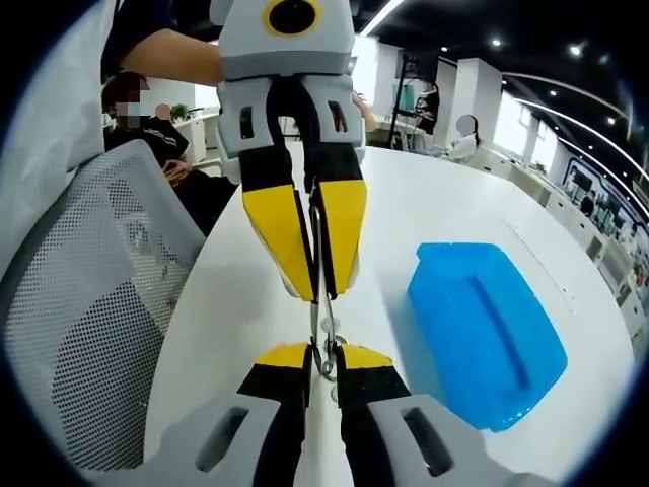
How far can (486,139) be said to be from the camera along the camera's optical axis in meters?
2.879

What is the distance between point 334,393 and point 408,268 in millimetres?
158

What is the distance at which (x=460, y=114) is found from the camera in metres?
2.875

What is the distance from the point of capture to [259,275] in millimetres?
206

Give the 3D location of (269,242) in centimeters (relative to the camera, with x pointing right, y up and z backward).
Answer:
(-2.2, 0.2, -7.9)

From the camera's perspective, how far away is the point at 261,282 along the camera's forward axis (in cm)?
20.0

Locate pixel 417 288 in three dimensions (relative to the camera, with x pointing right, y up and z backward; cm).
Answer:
(8.3, -3.7, -18.3)

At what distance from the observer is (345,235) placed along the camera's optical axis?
85 mm

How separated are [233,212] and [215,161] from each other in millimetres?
824

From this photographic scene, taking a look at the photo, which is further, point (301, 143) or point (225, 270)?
point (301, 143)

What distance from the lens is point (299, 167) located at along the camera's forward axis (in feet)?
1.492

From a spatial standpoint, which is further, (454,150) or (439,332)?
(454,150)

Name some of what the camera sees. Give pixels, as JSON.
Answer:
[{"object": "seated person", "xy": [153, 132]}]

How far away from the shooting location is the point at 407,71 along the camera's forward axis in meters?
1.317

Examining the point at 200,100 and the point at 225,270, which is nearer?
the point at 225,270

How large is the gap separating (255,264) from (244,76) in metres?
0.177

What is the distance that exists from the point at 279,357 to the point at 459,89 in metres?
4.787

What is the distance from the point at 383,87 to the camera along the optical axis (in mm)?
3062
